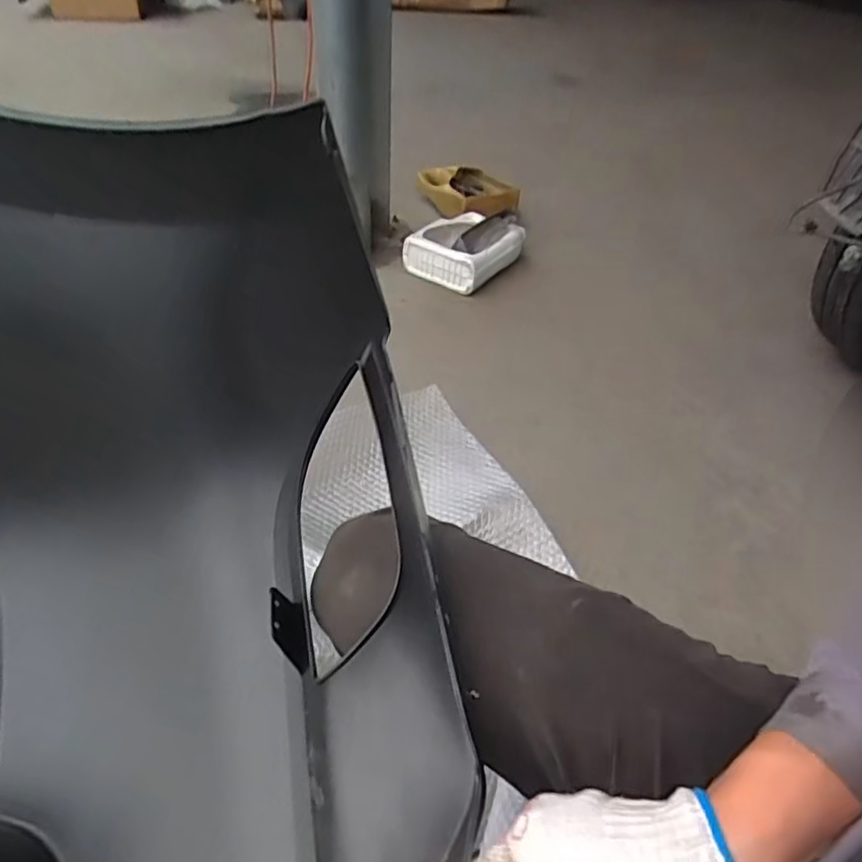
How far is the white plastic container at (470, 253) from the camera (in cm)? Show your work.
Edges: (401, 252), (521, 252)
Real size ≈ 30.3 cm
Apparent size = 521 − 401 = 120 px
Focal length ≈ 620 px
Depth = focal length × real size ÷ apparent size = 620 × 30.3 ÷ 120 = 156.6 cm
